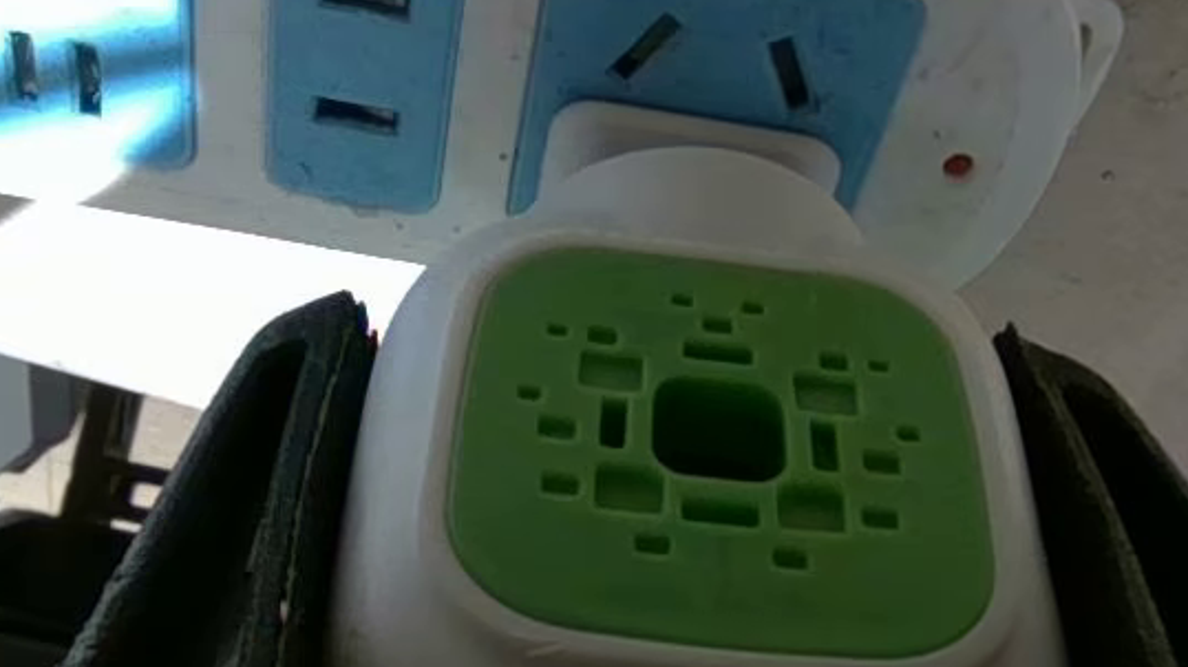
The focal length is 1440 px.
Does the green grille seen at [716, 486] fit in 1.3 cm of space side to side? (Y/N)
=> N.
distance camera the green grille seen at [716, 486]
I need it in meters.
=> Approximately 0.088 m.
